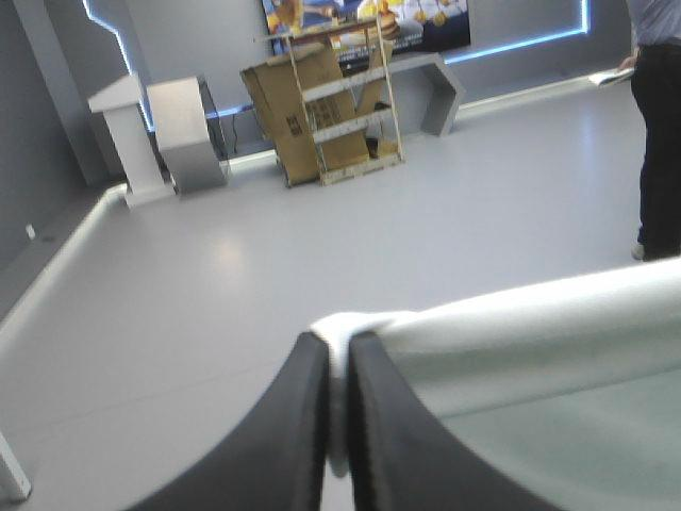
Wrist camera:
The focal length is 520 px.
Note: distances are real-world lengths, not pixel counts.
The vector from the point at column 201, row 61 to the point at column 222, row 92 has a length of 32 cm.
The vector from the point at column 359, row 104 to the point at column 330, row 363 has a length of 412 cm.
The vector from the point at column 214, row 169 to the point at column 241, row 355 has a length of 230 cm.
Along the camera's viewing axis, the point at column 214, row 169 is 416 cm out.
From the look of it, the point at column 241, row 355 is 216 cm from the camera.
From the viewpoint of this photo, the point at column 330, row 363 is 11 cm away.
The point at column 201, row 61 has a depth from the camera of 481 cm.
